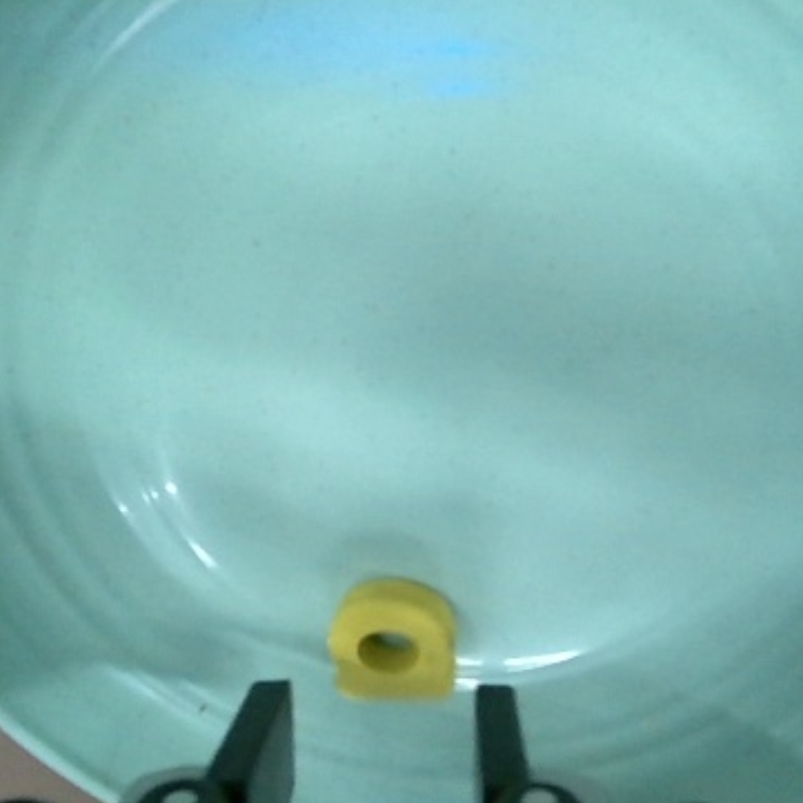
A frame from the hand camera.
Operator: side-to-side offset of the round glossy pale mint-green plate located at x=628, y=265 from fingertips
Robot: Just about 40 mm right.
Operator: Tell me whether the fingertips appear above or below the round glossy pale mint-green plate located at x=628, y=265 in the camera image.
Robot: In the camera image, the fingertips are below the round glossy pale mint-green plate located at x=628, y=265.
